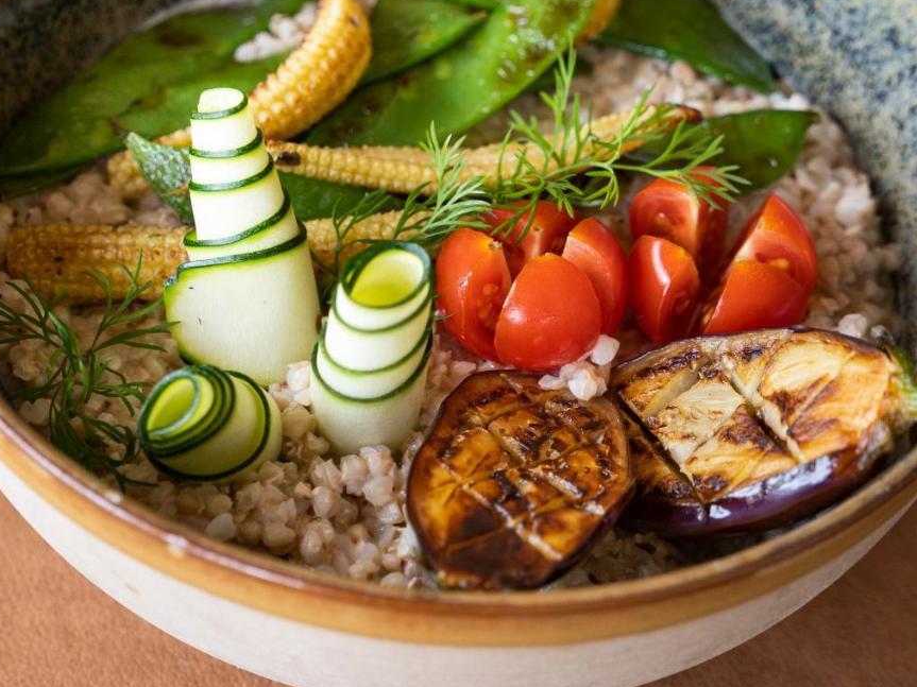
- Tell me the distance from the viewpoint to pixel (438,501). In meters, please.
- 0.287 m
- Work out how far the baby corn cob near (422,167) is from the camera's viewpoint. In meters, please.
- 0.341 m
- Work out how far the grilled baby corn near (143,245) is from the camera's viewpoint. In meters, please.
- 0.330 m
